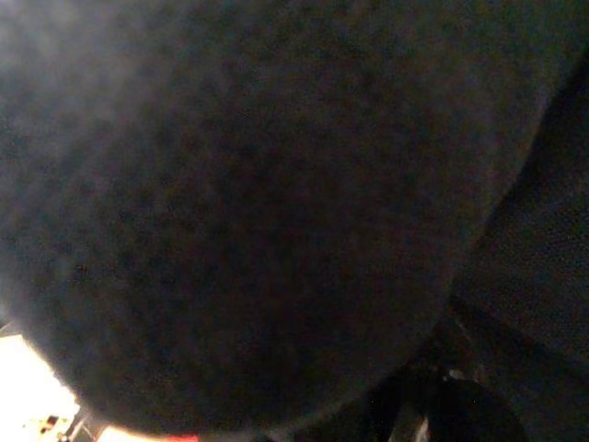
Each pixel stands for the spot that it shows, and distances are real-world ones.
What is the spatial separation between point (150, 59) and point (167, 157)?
0.52 inches

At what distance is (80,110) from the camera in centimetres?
5.0

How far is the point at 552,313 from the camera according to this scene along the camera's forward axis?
79 mm

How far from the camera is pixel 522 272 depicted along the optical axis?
0.070 metres

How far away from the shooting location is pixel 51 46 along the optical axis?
0.048m

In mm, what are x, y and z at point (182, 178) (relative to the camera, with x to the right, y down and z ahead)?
(-16, -6, 53)

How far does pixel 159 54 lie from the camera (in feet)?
0.165

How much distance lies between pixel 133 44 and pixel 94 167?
0.018 meters

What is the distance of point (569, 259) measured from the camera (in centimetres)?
6.7

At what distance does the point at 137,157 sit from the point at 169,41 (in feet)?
0.054

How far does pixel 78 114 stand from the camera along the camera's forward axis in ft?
0.165

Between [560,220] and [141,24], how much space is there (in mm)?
73

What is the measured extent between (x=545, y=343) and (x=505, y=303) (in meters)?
0.015

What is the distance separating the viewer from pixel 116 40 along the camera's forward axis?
0.049 metres

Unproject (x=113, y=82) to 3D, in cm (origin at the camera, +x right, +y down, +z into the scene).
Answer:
(-2.4, -1.8, 4.9)

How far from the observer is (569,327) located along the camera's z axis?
0.077m

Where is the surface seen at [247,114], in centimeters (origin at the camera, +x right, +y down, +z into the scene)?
(-0.7, -1.5, 5.3)
